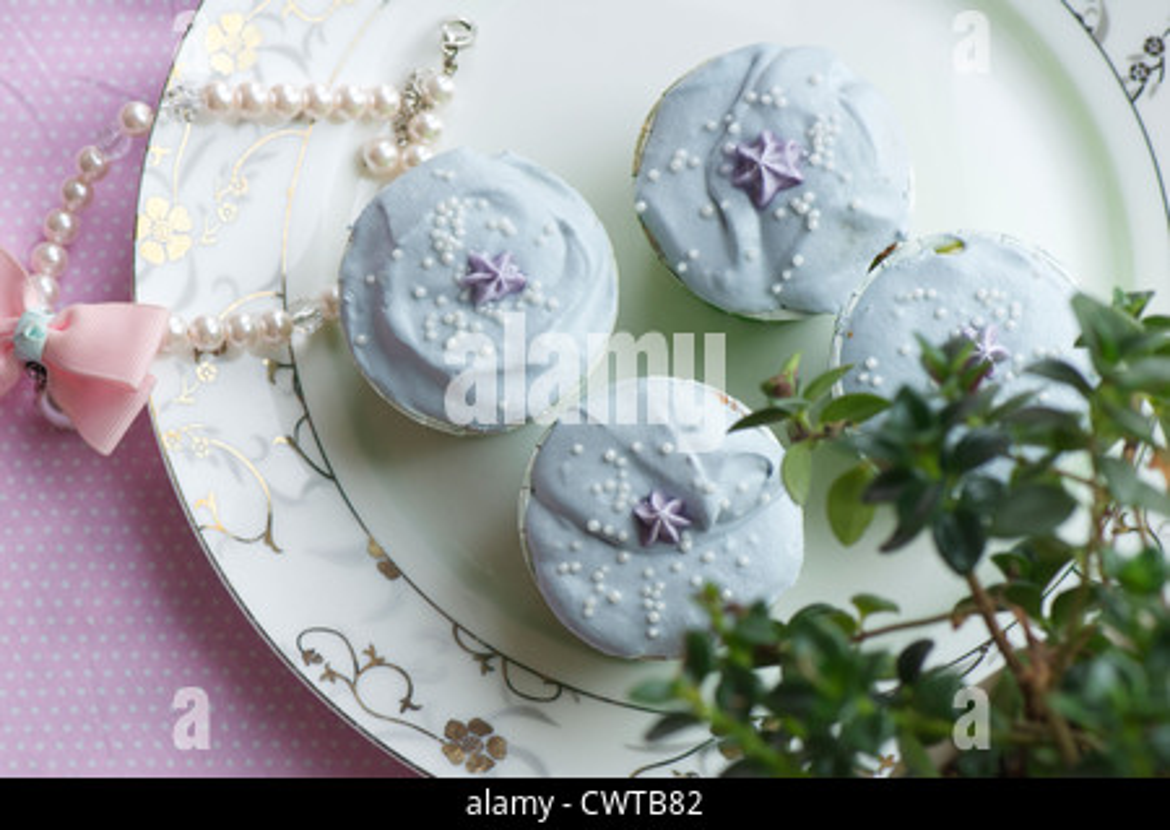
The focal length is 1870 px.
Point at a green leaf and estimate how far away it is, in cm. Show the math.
Location: (1033, 511)
Opposite edges: (991, 524), (1072, 498)
Span in pixels = sqrt((1072 - 991)**2 + (524 - 498)**2) = 85 px
Real span ~ 1.6 cm
Depth = focal length * real span / span in pixels = 1870 * 1.6 / 85 = 35.2 cm
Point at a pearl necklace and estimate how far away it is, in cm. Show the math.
Location: (258, 107)
Opposite edges: (40, 295), (471, 40)
Span in pixels = sqrt((471 - 40)**2 + (295 - 40)**2) = 501 px
Real span ~ 13.9 cm
Depth = focal length * real span / span in pixels = 1870 * 13.9 / 501 = 51.9 cm
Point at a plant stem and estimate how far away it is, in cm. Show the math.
Location: (1025, 677)
Opposite edges: (968, 576), (1075, 763)
Span in pixels = sqrt((1075 - 968)**2 + (763 - 576)**2) = 215 px
Real span ~ 4.1 cm
Depth = focal length * real span / span in pixels = 1870 * 4.1 / 215 = 35.7 cm
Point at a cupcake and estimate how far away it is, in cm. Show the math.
Location: (477, 292)
Opposite edges: (435, 428), (521, 160)
Span in pixels = sqrt((521 - 435)**2 + (428 - 160)**2) = 281 px
Real span ~ 7.4 cm
Depth = focal length * real span / span in pixels = 1870 * 7.4 / 281 = 49.2 cm
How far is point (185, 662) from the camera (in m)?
0.524
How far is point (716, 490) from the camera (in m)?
0.481
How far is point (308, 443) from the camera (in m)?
0.515
